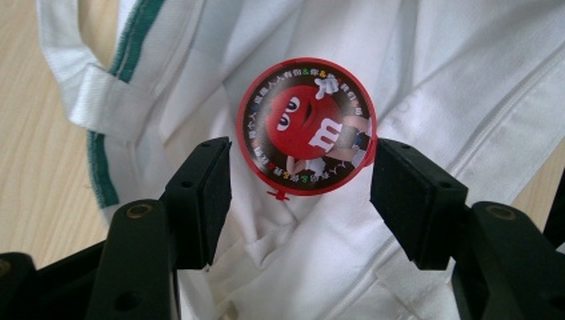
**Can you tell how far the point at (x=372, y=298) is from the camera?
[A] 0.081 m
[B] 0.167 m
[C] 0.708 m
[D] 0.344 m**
[B] 0.167 m

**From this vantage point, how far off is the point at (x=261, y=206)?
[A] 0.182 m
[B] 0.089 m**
[A] 0.182 m

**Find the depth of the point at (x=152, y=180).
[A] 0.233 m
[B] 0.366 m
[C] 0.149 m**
[C] 0.149 m

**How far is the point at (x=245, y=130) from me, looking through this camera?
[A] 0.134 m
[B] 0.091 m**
[A] 0.134 m

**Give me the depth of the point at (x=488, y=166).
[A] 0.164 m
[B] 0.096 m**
[A] 0.164 m

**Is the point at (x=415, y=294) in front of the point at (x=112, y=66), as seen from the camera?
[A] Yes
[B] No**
[B] No

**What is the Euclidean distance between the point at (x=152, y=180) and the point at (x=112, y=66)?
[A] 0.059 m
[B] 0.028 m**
[A] 0.059 m

